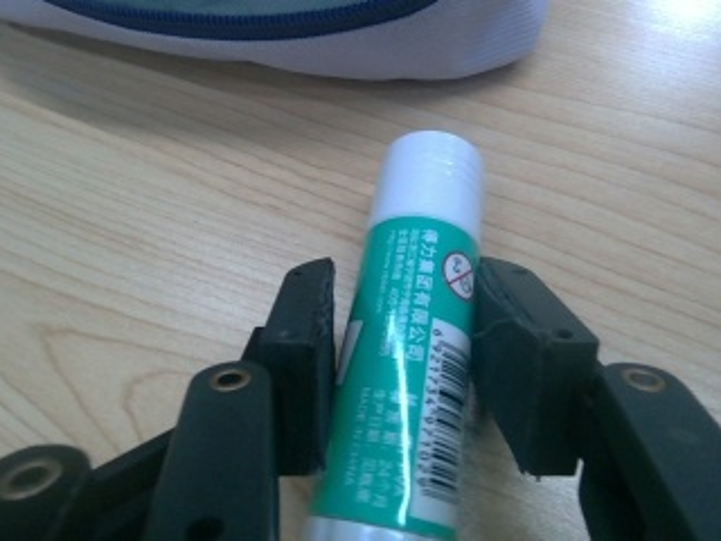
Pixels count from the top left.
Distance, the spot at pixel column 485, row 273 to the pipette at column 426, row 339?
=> not visible
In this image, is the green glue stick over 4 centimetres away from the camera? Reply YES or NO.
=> YES
